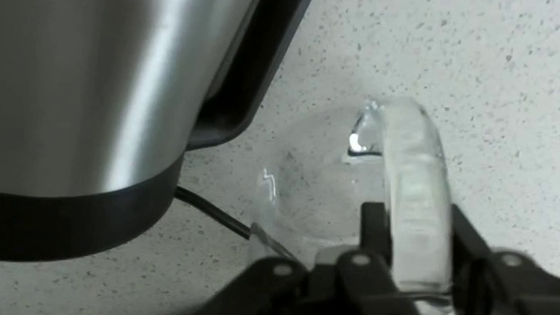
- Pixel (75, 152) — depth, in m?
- It's about 0.187m away.
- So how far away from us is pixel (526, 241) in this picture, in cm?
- I'd estimate 35.0cm.
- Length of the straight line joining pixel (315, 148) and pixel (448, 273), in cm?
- Close to 18.1cm.
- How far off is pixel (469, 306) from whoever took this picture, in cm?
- About 14.0cm.
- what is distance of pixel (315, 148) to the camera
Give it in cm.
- About 32.2cm.
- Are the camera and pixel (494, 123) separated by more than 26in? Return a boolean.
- False
